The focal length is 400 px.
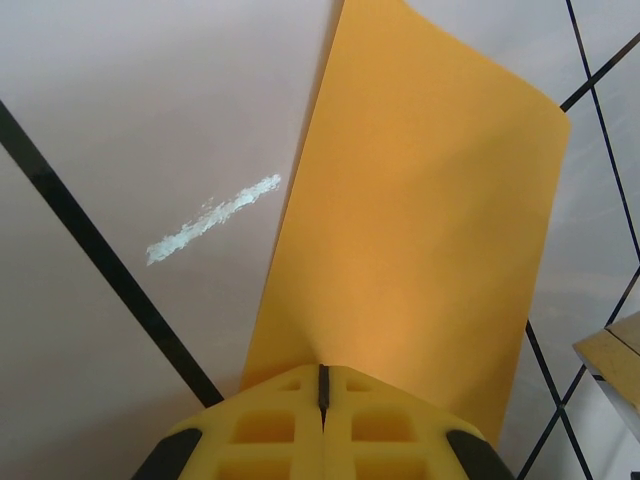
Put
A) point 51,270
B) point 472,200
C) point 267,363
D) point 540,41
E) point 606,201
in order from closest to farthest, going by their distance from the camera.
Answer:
1. point 51,270
2. point 267,363
3. point 472,200
4. point 540,41
5. point 606,201

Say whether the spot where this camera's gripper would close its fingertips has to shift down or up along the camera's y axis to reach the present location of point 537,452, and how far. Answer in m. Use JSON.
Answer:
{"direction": "down", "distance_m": 0.047}

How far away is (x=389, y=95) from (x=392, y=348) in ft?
0.23

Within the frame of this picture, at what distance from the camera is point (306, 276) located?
0.10 meters

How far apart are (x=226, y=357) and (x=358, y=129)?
65 mm

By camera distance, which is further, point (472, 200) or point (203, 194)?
point (472, 200)

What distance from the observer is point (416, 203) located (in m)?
0.12

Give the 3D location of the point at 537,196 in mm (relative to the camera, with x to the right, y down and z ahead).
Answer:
(84, -18, 150)

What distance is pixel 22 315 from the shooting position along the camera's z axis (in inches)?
2.60

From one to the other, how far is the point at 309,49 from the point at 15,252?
0.08 meters

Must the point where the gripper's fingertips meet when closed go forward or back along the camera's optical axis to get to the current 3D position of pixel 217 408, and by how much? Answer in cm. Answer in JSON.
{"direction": "back", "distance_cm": 2.2}

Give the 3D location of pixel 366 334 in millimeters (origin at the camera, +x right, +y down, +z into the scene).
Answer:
(13, 25, 105)

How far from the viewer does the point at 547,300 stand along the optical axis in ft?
0.51

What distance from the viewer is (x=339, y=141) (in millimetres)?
101

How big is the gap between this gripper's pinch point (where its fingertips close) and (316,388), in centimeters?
1.6

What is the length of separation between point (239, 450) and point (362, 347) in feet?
0.17

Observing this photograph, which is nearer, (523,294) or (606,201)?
(523,294)

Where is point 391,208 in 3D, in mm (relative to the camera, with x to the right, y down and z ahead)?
(20, -9, 110)

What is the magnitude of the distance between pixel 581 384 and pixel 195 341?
0.17 m

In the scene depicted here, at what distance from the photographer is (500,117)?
5.43 inches

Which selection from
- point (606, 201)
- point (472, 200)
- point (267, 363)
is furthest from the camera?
point (606, 201)

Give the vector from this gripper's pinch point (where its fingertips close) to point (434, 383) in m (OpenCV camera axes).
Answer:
(0.034, 0.008, 0.025)

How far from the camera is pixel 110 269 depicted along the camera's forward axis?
0.07 m

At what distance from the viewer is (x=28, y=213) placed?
0.218 ft

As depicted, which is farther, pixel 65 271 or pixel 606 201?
pixel 606 201

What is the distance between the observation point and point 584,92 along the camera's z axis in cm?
17.2

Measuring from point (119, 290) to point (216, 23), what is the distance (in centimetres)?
5.9
